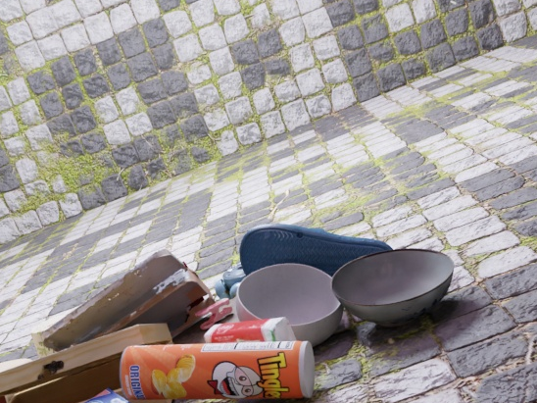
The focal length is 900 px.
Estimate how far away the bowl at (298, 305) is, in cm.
113.6
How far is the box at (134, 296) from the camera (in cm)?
124.6
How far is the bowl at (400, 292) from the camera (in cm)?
108.2
